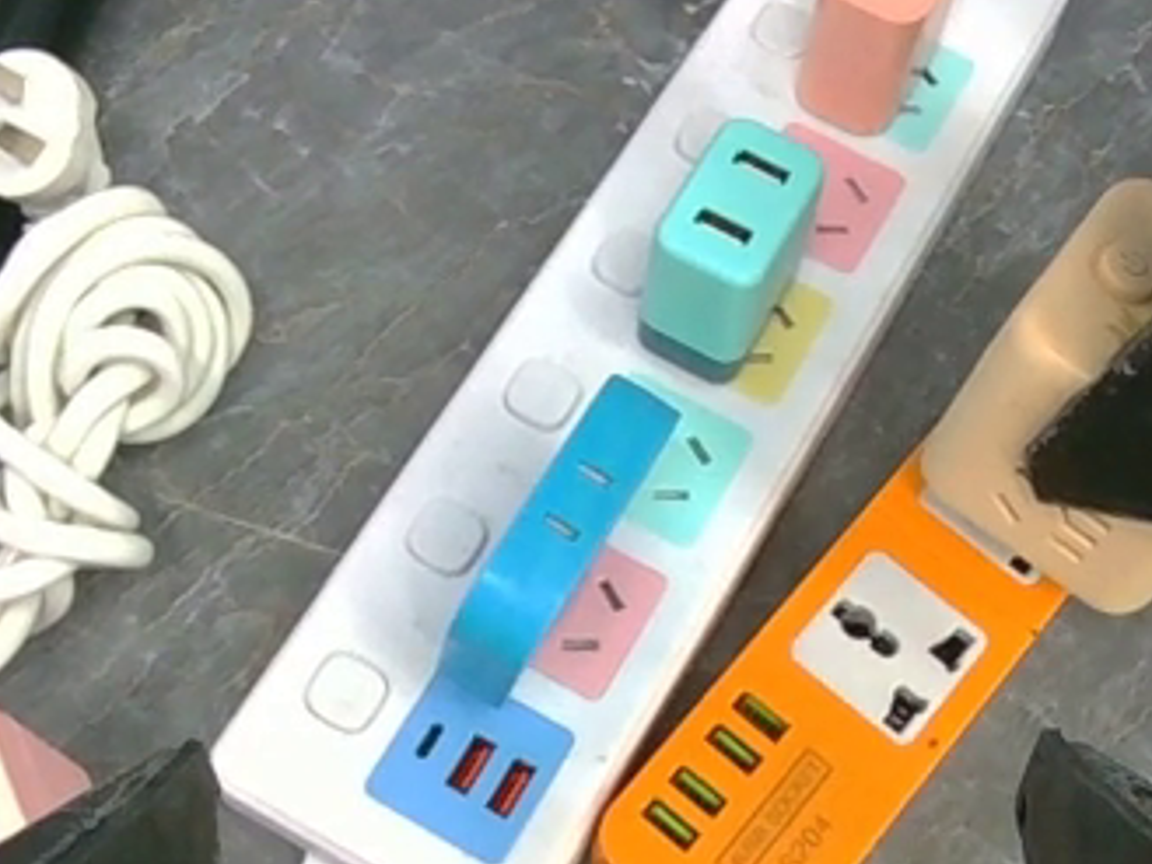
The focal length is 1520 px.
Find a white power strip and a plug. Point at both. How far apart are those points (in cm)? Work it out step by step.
White power strip: at (327, 746), depth ≈ 32.4 cm
Plug: at (26, 152), depth ≈ 34.5 cm
Difference across the image ≈ 15.3 cm
Depth difference = 34.5 − 32.4 = 2.1 cm
Straight-line distance = √(difference across the image² + depth difference²) = √(15.3² + 2.1²) = 15.4 cm
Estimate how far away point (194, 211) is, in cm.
39.9
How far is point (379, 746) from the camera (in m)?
0.33
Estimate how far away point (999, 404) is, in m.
0.29
